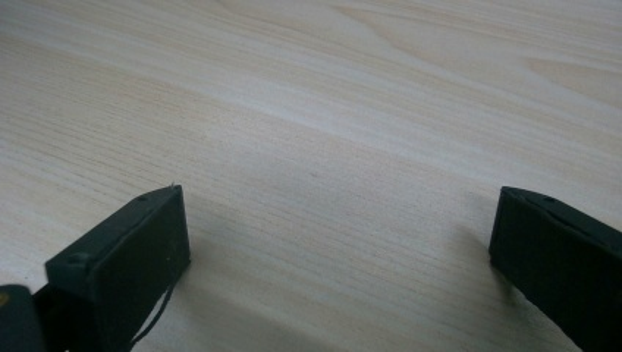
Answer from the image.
> Pick the farther one: the point at x=216, y=153 or the point at x=175, y=37.
The point at x=175, y=37 is the more distant one.
> If you measured straight from the point at x=94, y=298 to the point at x=216, y=153 with a ruler, what would you get?
Around 6.8cm, point to point.
> Compare the depth of the point at x=316, y=192 and the point at x=35, y=93; which is closer to the camera?
The point at x=316, y=192 is closer to the camera.
> How far apart, point to point, are the point at x=175, y=37 and the point at x=603, y=122?
Somewhere around 17.7cm.
